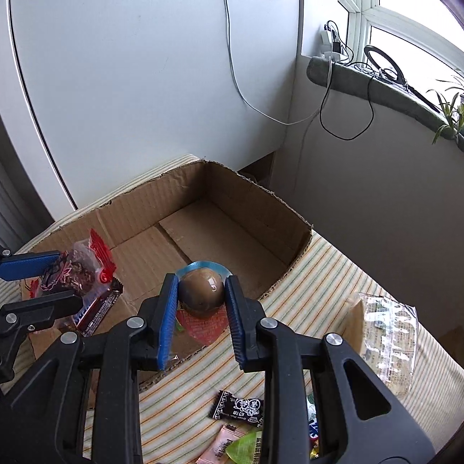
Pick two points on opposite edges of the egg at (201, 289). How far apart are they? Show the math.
Actual size ≈ 2.8 cm
Endpoints: (201, 267), (201, 318)
Size in the image = 318 − 267 = 51 px
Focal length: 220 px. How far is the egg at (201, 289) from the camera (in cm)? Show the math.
Depth = focal length × actual size ÷ size in the image = 220 × 2.8 ÷ 51 = 12.1 cm
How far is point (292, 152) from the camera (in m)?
0.62
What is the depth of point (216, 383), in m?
0.16
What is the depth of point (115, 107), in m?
0.27
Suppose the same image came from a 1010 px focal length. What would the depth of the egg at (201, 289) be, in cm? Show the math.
Depth = focal length × actual size ÷ size in the image = 1010 × 2.8 ÷ 51 = 55.5 cm
